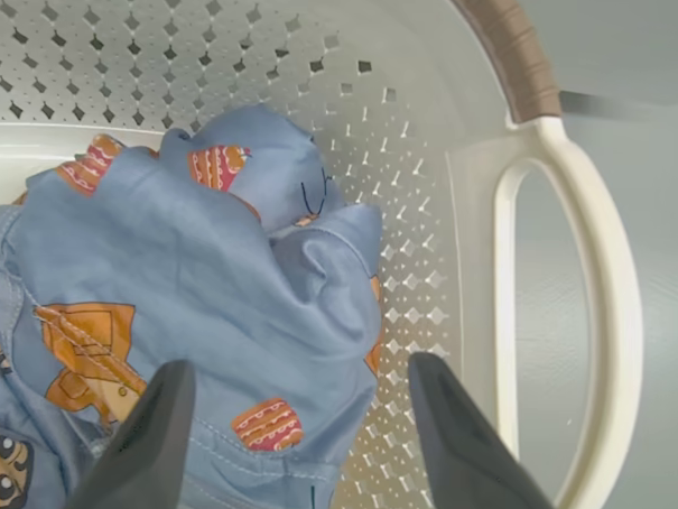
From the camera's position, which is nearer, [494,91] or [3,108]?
[494,91]

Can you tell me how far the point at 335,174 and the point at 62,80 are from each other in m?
0.103

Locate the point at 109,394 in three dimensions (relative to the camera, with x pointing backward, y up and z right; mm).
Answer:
(-165, -43, -71)

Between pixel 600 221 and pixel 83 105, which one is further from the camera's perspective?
pixel 83 105

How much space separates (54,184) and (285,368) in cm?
8.8

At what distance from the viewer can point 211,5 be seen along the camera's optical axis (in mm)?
160

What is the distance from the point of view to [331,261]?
17.1cm

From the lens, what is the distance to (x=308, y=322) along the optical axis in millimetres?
156

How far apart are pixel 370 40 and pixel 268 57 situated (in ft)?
0.120

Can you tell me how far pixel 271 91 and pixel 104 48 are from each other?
57mm

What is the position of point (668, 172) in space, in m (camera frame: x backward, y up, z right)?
(-0.368, 0.052, 0.208)

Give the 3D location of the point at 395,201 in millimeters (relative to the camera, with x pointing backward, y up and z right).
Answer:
(-191, 18, 19)

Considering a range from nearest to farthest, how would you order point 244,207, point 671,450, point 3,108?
point 244,207 < point 3,108 < point 671,450

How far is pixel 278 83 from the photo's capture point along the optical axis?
191mm

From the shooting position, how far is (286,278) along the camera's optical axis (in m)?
0.158

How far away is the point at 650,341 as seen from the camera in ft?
1.153

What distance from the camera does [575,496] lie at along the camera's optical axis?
13.5cm

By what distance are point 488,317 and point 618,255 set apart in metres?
0.040

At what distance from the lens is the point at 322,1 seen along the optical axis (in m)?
0.156

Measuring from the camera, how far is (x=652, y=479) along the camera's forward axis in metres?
0.347

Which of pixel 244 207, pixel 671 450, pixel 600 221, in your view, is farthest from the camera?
pixel 671 450

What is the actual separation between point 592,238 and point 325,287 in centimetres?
7.1

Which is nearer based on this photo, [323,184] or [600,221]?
[600,221]
